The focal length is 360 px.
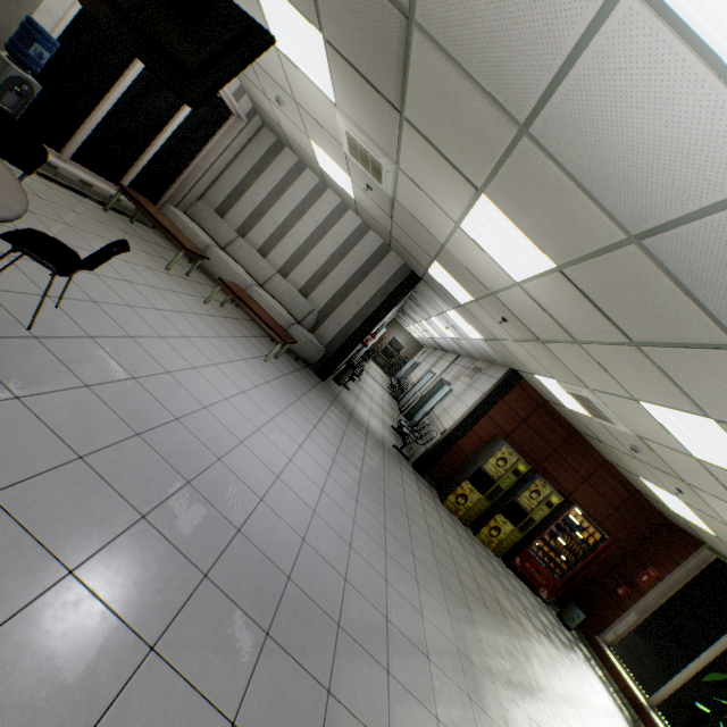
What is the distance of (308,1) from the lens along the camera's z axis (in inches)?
119

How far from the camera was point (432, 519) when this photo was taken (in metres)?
6.50

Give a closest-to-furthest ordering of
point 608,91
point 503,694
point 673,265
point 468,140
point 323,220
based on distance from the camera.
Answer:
1. point 608,91
2. point 673,265
3. point 468,140
4. point 503,694
5. point 323,220

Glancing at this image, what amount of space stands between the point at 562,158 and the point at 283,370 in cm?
542

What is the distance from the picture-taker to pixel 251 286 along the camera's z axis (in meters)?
7.68

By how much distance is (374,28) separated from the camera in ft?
8.74

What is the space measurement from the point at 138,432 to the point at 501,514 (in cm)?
748

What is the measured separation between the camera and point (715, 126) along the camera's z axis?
4.92 ft

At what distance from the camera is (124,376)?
301 cm

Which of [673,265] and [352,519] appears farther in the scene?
[352,519]

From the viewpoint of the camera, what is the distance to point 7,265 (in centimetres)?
281

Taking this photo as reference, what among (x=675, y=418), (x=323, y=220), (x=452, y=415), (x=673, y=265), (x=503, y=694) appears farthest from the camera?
(x=452, y=415)

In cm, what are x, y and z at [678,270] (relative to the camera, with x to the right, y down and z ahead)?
(196, -58, 226)

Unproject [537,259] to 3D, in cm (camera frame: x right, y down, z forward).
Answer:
(168, -100, 350)

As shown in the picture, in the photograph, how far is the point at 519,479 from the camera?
26.4ft

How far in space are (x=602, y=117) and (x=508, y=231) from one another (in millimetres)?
1670

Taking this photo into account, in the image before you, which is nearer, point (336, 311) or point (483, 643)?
point (483, 643)

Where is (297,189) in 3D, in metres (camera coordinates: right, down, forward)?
(-1.52, -3.98, 8.29)

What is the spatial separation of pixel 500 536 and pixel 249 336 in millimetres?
6725

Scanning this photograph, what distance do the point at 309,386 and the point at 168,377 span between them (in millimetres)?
3832

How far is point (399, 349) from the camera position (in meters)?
26.6

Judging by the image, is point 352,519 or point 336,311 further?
point 336,311

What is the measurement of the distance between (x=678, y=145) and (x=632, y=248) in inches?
33.4
